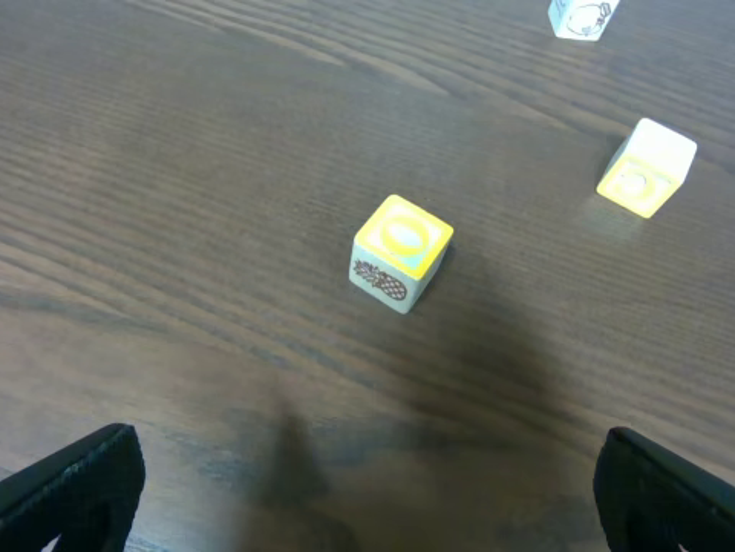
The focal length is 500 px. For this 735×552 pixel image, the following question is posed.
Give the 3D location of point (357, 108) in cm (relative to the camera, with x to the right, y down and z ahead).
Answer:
(-0.5, -9.1, 27.0)

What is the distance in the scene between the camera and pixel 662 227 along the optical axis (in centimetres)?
25.0

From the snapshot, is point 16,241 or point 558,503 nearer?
point 558,503

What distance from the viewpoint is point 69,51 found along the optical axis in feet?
0.881

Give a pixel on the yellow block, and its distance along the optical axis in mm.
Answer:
[403,253], 188 mm

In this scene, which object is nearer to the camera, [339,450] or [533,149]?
[339,450]

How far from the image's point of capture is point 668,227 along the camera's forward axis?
25.0 cm

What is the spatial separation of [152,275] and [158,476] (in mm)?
80

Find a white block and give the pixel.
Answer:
[579, 17]

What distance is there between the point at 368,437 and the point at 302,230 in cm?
9.5

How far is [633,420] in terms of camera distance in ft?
0.645

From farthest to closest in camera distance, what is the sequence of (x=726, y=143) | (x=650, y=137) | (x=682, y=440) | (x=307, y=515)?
1. (x=726, y=143)
2. (x=650, y=137)
3. (x=682, y=440)
4. (x=307, y=515)

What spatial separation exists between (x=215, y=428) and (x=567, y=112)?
25.1cm

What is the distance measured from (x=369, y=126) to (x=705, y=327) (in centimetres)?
18.7

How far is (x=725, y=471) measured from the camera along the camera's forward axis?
190mm

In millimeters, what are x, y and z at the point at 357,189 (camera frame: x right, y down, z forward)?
(-5, -42, 241)

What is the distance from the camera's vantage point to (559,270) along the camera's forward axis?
23.0cm

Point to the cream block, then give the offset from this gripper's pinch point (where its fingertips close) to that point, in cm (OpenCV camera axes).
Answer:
[648, 166], offset (13.3, -8.5, 13.6)

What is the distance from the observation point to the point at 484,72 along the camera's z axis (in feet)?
0.977

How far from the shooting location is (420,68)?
293mm
